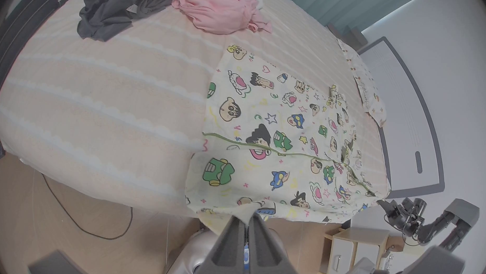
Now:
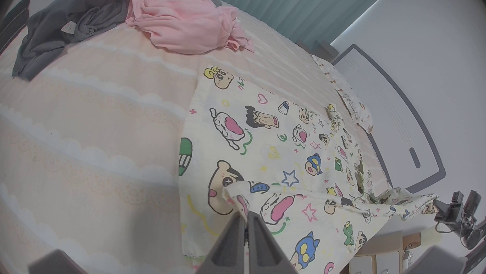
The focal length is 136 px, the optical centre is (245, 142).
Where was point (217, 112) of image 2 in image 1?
[232, 73]
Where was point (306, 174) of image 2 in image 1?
[286, 122]
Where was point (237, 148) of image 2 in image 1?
[240, 94]
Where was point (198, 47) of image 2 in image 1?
[225, 29]
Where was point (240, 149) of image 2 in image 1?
[242, 94]
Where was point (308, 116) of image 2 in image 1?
[304, 88]
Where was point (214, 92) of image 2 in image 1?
[232, 61]
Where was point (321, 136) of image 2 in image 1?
[312, 105]
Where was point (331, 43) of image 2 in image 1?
[362, 32]
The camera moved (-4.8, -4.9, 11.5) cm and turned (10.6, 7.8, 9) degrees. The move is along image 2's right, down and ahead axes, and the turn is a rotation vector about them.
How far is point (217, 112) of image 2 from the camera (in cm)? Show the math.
In image 1: (232, 73)
Lens distortion: too large to triangulate
Estimated depth ≈ 16.5 cm
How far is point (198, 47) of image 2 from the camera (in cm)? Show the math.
In image 1: (225, 29)
Lens distortion: too large to triangulate
Estimated depth ≈ 19.8 cm
